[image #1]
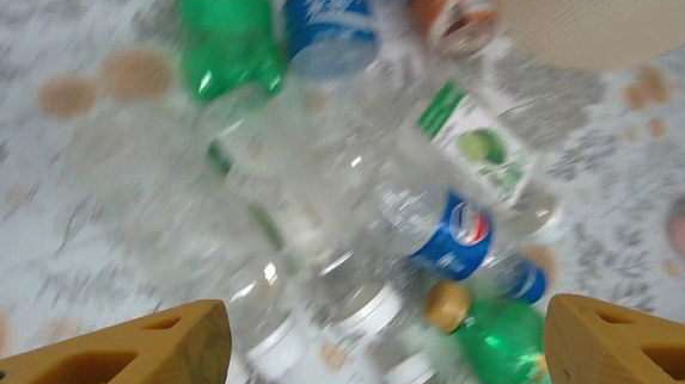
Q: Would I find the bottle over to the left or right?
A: right
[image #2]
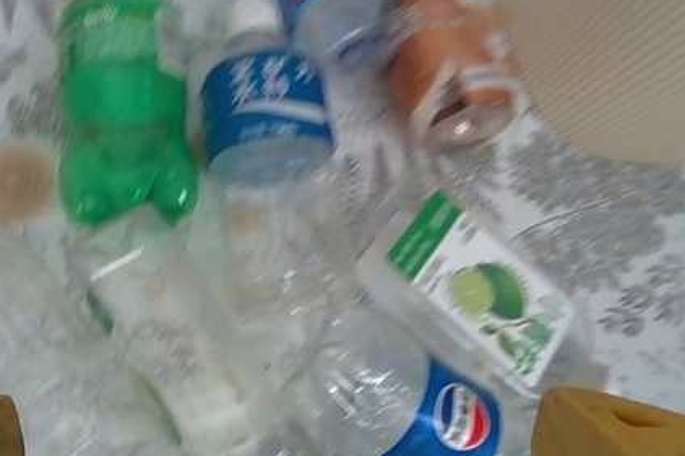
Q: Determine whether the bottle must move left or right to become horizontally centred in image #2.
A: right
